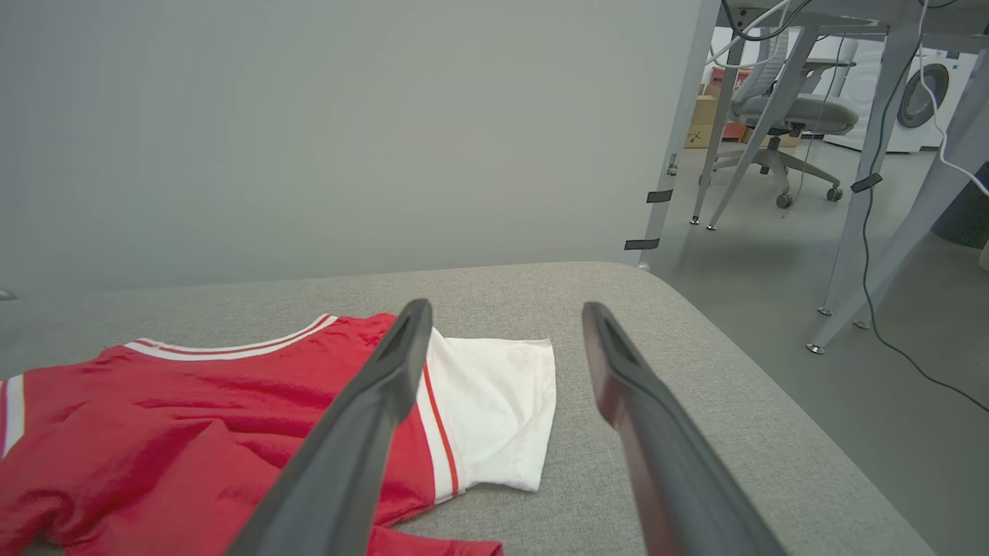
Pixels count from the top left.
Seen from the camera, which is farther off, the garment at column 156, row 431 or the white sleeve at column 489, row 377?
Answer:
The white sleeve.
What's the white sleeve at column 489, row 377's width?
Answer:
Approximately 89 mm.
